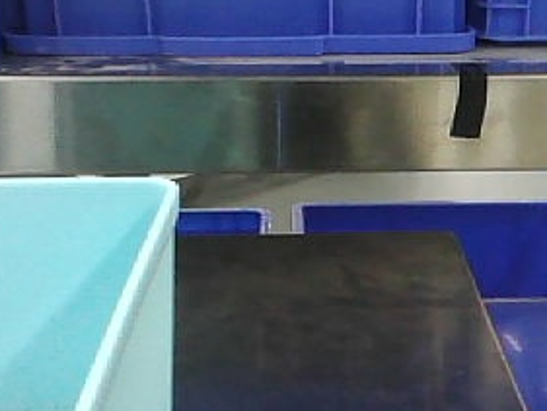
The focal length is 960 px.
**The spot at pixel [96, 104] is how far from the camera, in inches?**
around 22.9 in

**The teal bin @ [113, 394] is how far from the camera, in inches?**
around 10.1 in

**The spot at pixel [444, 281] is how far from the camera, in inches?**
around 21.7 in

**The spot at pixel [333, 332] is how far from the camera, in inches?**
around 19.6 in

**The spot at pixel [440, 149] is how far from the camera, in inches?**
around 23.0 in

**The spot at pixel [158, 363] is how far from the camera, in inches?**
around 13.6 in

